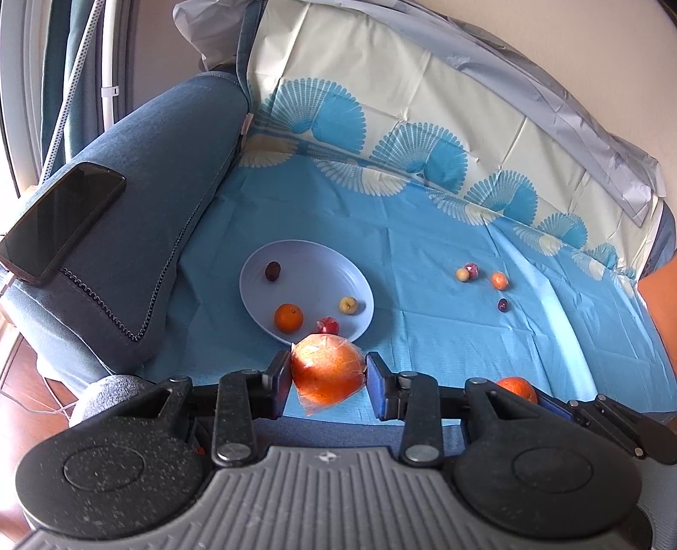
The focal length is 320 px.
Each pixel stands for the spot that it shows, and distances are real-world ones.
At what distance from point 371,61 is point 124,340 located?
728 millimetres

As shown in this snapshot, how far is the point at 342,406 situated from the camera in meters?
0.373

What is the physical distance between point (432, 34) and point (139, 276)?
29.47 inches

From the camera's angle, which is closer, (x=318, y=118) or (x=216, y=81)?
(x=216, y=81)

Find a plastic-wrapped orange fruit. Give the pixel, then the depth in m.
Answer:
(327, 373), 0.128 m

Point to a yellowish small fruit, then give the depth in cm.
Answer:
(348, 304), 46.2 cm

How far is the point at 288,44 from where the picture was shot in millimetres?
587

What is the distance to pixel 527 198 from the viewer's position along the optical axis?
0.834 m

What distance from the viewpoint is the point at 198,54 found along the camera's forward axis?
73.5cm

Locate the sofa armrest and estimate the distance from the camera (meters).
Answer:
[167, 174], 0.371 meters

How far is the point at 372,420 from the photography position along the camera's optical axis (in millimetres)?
371

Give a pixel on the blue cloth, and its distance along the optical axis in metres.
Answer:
(426, 338), 0.491 metres

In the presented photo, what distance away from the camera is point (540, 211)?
0.857 meters

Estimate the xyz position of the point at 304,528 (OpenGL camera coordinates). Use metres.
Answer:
(-0.005, -0.041, -0.039)

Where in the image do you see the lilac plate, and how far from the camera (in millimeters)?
[314,260], 513 millimeters

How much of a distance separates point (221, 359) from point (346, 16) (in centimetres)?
73.7

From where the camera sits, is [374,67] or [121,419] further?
[374,67]

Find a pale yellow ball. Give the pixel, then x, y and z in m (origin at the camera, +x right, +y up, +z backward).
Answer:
(462, 275), at (0.250, 0.000, -0.612)

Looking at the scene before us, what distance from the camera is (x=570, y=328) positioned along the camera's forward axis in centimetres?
57.6

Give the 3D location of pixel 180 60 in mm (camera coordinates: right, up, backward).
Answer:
(-488, 673, -741)

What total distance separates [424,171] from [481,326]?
17.23 inches

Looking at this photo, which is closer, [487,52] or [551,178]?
[487,52]

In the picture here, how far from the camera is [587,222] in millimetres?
869
